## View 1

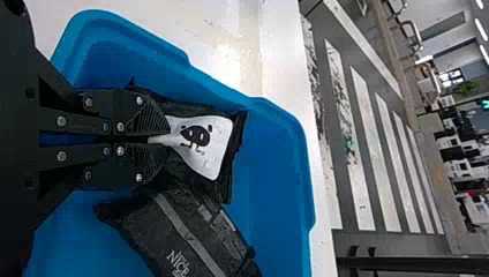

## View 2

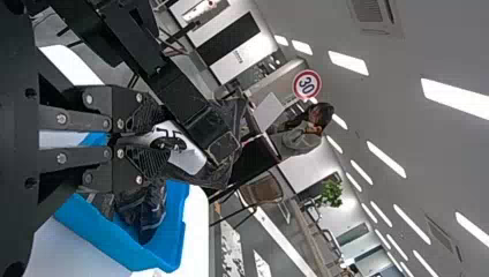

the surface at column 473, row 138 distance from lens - 2.57 m.
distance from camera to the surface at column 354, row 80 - 4.32 m.
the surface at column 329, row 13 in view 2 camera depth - 3.85 m.
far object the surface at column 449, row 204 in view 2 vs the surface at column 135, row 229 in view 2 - The surface at column 449, row 204 in view 2.
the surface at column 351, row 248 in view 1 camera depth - 2.03 m.
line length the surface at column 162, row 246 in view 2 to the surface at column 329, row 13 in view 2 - 4.25 m.
